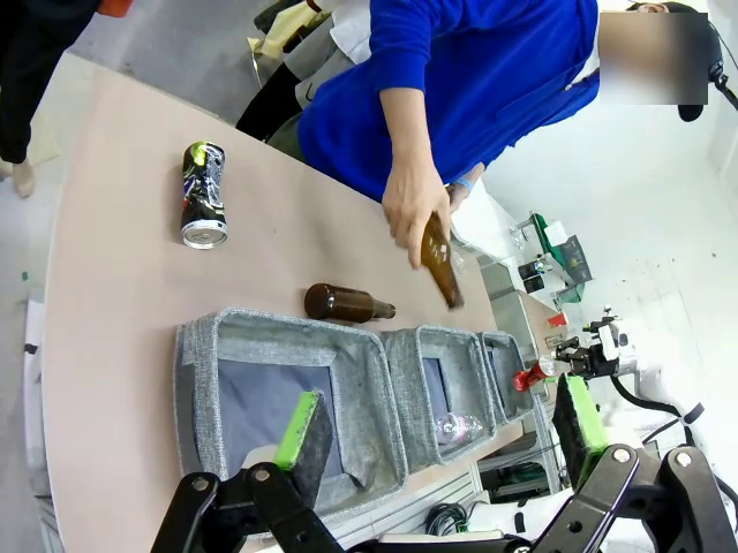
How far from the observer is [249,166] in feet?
2.047

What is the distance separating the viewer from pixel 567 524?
67 millimetres

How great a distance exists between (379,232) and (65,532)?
0.774m

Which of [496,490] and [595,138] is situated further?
[595,138]

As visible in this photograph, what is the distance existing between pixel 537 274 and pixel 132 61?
229.7 cm

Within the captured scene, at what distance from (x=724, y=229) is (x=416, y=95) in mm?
3690

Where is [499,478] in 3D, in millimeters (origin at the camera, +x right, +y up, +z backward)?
(720, -1080, -2058)

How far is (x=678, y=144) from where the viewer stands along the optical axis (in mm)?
2703

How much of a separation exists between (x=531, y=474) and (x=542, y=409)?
1.628ft

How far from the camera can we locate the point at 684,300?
109.94 inches

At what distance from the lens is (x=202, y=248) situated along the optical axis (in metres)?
0.490

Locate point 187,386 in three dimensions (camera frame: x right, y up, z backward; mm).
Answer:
(-180, -103, -379)

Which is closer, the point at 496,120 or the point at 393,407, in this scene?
the point at 393,407

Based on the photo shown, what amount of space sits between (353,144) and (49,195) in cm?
104.2

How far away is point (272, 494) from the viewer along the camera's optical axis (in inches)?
3.53

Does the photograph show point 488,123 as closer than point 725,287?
Yes

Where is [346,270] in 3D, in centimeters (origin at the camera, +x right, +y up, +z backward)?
(-4.0, 2.2, -73.4)

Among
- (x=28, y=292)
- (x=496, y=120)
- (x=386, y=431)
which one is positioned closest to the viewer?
(x=386, y=431)

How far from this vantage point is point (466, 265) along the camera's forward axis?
124.7cm

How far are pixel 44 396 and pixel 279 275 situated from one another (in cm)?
36.5

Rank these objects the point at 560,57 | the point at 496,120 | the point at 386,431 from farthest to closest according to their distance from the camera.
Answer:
the point at 496,120
the point at 560,57
the point at 386,431

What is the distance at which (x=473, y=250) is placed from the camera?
4.696 ft

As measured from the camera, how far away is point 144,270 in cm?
41.8
